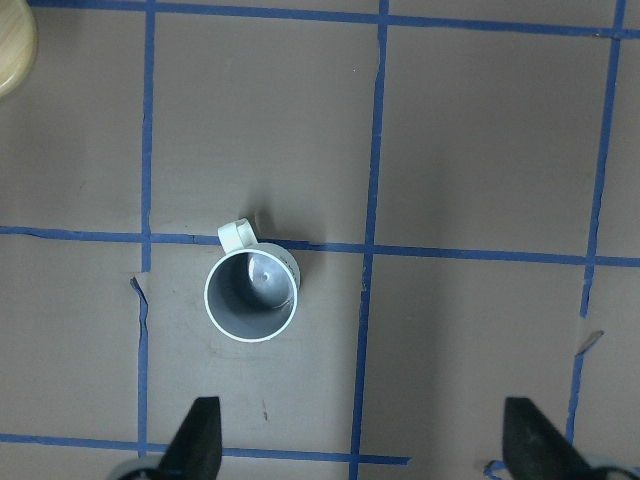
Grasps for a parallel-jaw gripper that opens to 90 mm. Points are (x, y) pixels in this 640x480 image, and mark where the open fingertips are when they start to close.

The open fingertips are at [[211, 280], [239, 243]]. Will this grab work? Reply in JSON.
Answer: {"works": false, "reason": "too_narrow"}

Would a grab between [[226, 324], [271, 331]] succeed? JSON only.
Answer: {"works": false, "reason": "too_narrow"}

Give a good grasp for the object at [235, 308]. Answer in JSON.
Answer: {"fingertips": [[205, 268], [261, 342]]}

